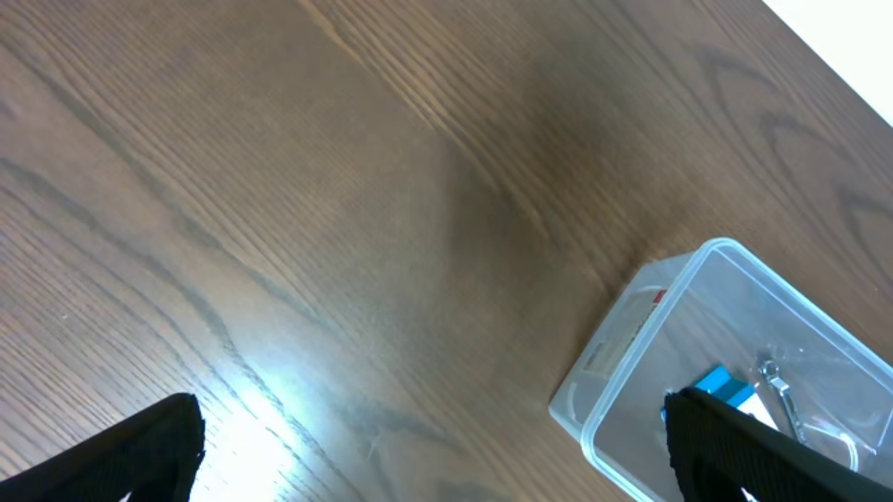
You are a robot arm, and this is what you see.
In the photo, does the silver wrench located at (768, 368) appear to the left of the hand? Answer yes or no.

no

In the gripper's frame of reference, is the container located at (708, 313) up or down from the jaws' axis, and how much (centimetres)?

16.2 cm down

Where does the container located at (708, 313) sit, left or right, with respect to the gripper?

right

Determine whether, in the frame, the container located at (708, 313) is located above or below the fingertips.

above

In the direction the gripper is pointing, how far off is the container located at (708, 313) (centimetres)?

about 27.8 cm

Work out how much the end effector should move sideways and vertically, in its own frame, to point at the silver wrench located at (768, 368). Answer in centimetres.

29.7 cm to the right, then 21.0 cm down

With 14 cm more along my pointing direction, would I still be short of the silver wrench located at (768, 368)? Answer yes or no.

yes

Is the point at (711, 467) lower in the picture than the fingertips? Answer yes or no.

yes

